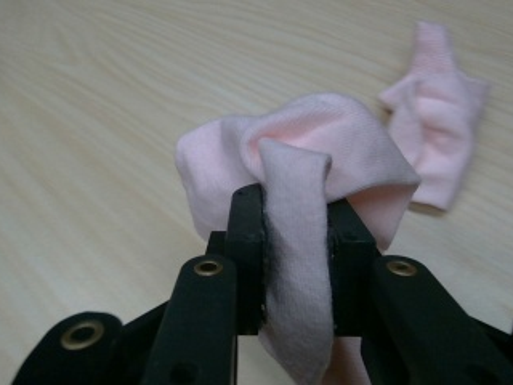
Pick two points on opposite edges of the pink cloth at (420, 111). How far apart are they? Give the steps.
Physical size ≈ 5.6 cm
Endpoints: (385, 103), (477, 126)
Size in the image = √((477 - 385)² + (126 - 103)²) = 95 px
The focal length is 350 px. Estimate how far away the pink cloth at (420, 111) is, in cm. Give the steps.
Distance from the camera = focal length × physical size / size in the image = 350 × 5.6 / 95 = 20.6 cm
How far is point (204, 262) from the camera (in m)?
0.07
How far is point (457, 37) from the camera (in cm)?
24.4
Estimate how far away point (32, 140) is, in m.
0.27
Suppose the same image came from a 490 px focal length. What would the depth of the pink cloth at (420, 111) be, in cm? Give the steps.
Distance from the camera = focal length × physical size / size in the image = 490 × 5.6 / 95 = 28.9 cm
